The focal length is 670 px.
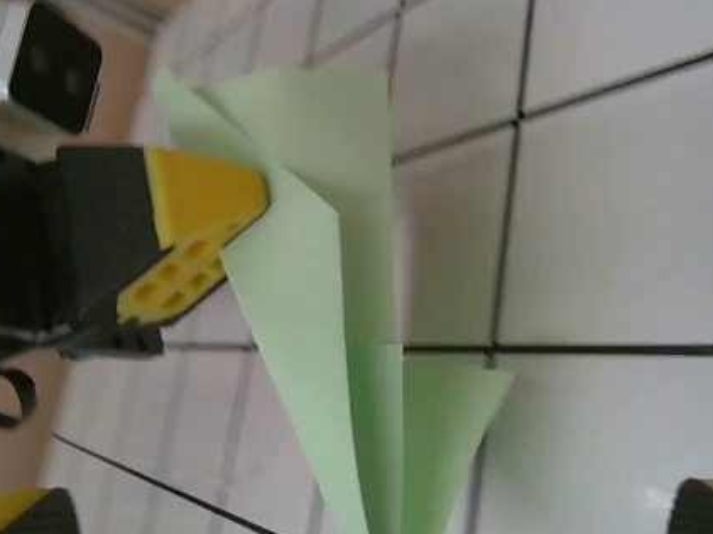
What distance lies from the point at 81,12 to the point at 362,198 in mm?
746

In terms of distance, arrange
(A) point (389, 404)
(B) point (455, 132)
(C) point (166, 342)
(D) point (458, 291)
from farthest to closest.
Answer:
(C) point (166, 342), (B) point (455, 132), (D) point (458, 291), (A) point (389, 404)

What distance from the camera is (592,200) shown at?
24.5 centimetres

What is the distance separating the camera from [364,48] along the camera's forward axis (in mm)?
411

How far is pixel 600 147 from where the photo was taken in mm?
248

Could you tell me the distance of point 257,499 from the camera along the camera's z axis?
1.208 feet

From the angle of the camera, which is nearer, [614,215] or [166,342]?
[614,215]

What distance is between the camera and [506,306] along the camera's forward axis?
0.26 m

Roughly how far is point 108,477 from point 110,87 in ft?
1.63

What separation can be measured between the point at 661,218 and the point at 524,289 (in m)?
0.06

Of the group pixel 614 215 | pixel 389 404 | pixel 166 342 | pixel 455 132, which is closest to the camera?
pixel 389 404

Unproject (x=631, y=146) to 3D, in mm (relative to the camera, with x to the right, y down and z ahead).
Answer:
(98, -43, 238)

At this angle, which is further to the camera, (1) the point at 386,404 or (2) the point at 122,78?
(2) the point at 122,78

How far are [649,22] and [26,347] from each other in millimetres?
249

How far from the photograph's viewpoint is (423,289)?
307 mm

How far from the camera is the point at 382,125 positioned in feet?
0.75

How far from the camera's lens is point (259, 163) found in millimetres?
228

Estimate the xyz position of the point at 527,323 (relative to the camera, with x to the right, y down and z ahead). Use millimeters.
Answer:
(65, 22, 253)

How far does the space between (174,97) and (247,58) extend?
13.46 inches

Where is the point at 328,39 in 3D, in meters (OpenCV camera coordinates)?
(-0.019, -0.153, 0.452)

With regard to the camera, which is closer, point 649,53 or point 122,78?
point 649,53

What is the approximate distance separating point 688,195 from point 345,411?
0.429 ft

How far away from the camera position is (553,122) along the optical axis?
0.27m
